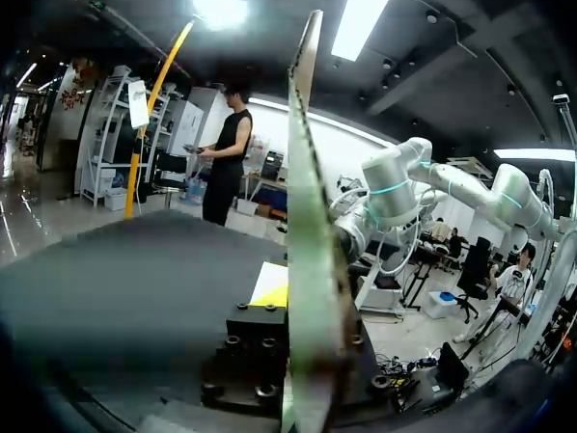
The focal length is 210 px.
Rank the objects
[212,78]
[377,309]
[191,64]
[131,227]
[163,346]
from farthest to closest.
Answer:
[212,78], [191,64], [377,309], [131,227], [163,346]

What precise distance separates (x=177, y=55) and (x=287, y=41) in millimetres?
2420

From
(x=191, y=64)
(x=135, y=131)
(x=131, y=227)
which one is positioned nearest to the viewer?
(x=131, y=227)

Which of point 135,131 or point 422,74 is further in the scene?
point 135,131

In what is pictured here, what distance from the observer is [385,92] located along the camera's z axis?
285.9cm

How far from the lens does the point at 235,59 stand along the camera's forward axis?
124.02 inches

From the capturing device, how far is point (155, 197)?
3199 millimetres

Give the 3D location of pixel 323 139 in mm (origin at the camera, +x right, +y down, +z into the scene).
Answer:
(834, -1846, 4584)

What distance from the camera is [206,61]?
322.6cm

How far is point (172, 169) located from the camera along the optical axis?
1742 millimetres

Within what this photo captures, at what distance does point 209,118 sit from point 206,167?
1.175 metres

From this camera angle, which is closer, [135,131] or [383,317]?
[383,317]

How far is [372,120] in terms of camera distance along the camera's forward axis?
13.735 ft

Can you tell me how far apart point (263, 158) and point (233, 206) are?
4.502 feet

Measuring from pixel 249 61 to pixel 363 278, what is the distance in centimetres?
428.3

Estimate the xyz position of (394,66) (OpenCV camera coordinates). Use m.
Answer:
(1.680, -2.420, 2.279)

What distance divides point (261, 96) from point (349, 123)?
224.1cm

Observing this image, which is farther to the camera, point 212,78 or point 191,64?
point 212,78

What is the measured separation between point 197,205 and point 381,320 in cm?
337.9

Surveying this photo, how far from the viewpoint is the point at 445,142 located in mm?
4069

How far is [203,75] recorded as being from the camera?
12.896 ft

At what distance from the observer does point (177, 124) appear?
317.3cm

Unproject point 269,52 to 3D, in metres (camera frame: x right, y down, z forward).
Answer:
(-0.372, -2.977, 2.816)
